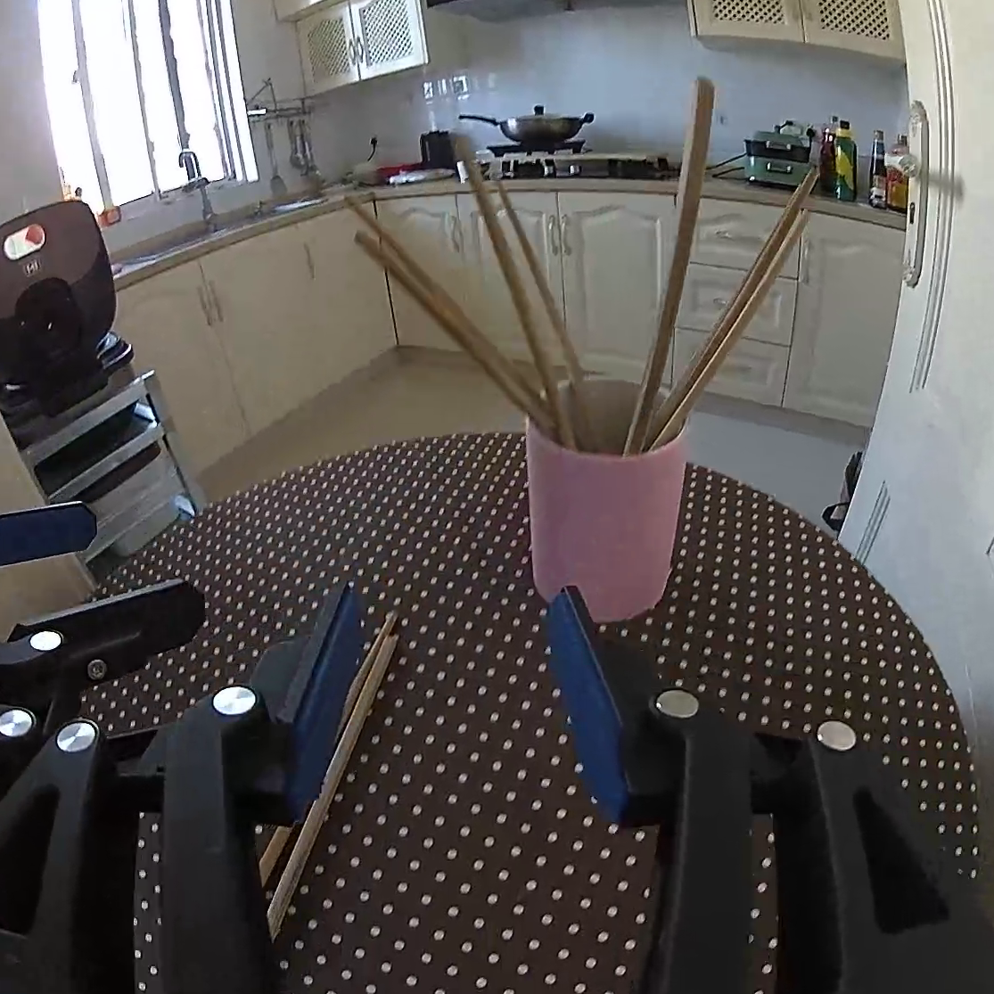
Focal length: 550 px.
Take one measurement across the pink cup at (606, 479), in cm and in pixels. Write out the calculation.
Actual span ≈ 12.5 cm
Endpoints: (606, 381), (606, 621)
Span in pixels = 621 - 381 = 240 px
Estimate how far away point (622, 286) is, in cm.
168.7
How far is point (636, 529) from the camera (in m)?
0.240
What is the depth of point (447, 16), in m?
1.764
